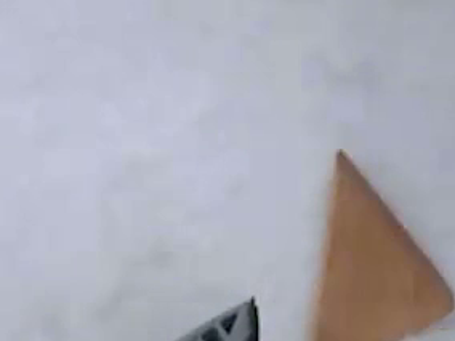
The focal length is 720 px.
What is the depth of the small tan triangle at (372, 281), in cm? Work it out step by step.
Real size ≈ 2.4 cm
Edge pixels: (321, 274), (451, 293)
Size in pixels = sqrt((451 - 321)^2 + (293 - 274)^2) = 131 px
Distance = focal length * real size / size in pixels = 720 * 2.4 / 131 = 13.2 cm
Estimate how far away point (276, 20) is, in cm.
12.1
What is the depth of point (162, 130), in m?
0.13
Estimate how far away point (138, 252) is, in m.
0.14
